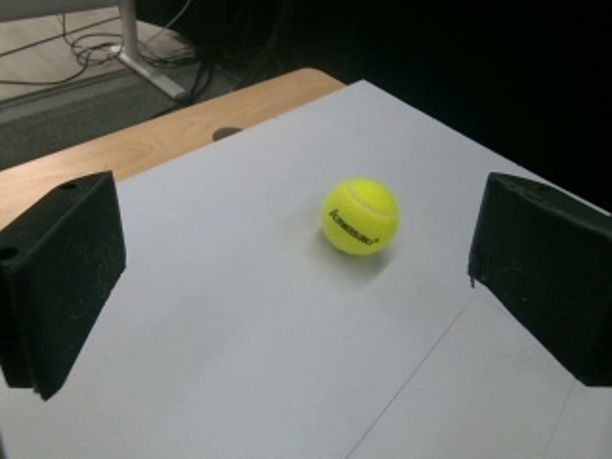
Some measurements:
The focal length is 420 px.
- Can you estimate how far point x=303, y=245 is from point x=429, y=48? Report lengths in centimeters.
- About 106.9 centimeters, straight-line.
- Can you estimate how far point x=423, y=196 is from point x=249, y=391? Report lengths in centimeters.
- About 29.7 centimeters, straight-line.
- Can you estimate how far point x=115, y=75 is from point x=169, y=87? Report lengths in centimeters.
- About 27.2 centimeters, straight-line.
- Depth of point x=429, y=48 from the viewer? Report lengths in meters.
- The camera is 1.224 meters from point x=429, y=48.
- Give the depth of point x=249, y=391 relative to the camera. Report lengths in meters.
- 0.266 meters from the camera.
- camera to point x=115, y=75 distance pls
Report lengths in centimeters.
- Approximately 175.8 centimeters.
